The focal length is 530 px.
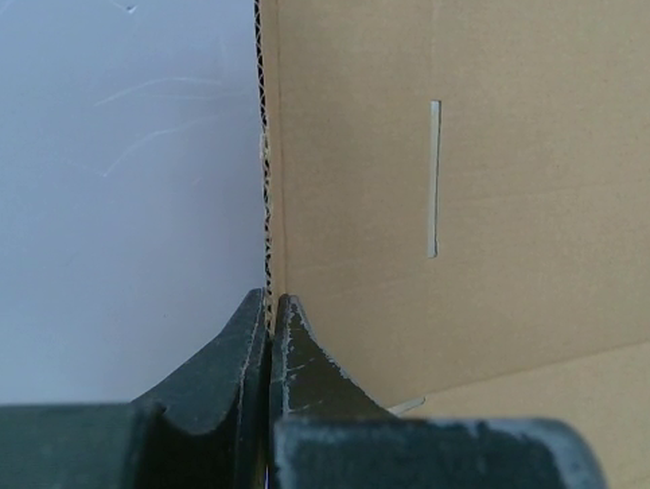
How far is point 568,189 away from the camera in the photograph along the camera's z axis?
0.219 metres

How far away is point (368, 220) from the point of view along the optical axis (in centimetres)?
19.1

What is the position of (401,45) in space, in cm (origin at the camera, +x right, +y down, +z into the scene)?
(2.7, -7.1, 18.4)

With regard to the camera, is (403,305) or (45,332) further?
(45,332)

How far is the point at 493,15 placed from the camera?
193 mm

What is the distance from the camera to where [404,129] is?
0.190 m

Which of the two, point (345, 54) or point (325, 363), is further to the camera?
point (345, 54)

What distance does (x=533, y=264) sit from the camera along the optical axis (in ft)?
0.723

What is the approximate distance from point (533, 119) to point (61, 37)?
0.188m

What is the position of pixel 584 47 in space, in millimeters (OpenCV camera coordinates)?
(104, -79, 209)

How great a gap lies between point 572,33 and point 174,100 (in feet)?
0.588

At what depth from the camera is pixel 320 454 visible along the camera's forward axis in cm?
3.2

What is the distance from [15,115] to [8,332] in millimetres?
104

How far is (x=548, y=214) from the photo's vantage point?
0.218m

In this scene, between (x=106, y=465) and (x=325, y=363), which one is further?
(x=325, y=363)

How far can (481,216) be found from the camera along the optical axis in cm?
20.8

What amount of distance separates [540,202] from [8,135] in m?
0.214

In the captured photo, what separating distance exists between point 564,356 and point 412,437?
22.8 cm

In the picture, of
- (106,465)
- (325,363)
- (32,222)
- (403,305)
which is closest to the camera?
(106,465)

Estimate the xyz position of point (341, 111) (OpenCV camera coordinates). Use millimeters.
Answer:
(5, -46, 179)

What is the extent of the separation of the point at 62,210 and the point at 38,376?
83 millimetres

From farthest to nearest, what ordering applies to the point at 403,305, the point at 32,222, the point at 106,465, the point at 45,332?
the point at 45,332, the point at 32,222, the point at 403,305, the point at 106,465

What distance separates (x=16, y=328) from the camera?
240 mm
